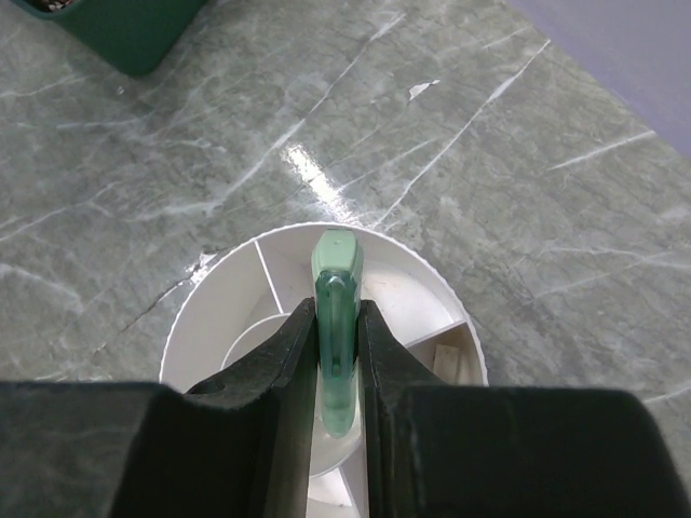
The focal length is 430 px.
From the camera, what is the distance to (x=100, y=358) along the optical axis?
31.6cm

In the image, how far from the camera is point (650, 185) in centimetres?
26.0

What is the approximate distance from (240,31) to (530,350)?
12.90 inches

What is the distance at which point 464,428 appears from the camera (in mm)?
31

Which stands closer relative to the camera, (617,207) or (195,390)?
(195,390)

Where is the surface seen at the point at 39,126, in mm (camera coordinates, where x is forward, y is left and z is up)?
(374, 280, 116)

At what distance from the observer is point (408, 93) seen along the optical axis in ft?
1.002

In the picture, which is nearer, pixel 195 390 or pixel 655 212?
pixel 195 390

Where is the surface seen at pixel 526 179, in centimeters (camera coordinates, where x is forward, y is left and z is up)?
(27.6, -11.3, 5.0)

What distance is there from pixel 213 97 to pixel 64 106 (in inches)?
5.78

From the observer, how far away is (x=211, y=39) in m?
0.352

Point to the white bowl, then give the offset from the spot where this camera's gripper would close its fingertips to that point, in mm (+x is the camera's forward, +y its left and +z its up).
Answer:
(221, 302), offset (73, 63, -6)

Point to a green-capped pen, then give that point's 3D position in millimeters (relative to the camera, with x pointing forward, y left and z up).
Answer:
[337, 254], at (117, 4, 1)

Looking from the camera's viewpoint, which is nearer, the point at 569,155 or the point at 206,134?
the point at 569,155

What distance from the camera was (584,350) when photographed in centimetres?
25.0

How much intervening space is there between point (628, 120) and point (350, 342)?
255mm

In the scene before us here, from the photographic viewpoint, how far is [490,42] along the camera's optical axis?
30.0cm

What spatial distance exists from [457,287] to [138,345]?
0.764ft

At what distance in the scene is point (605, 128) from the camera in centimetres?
27.2
